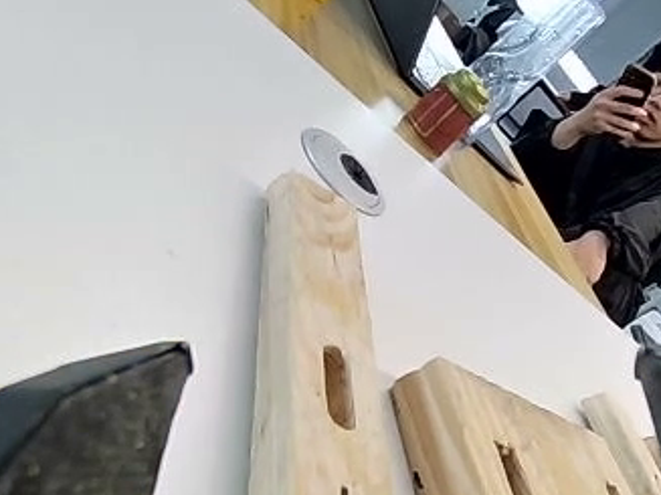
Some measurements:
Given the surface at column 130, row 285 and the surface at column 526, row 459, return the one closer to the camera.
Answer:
the surface at column 130, row 285
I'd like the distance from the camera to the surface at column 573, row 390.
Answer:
roughly 41.0 cm
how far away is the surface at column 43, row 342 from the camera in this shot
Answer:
roughly 14.5 cm
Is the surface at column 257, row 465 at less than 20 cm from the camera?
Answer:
yes
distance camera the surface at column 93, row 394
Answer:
roughly 7.1 cm
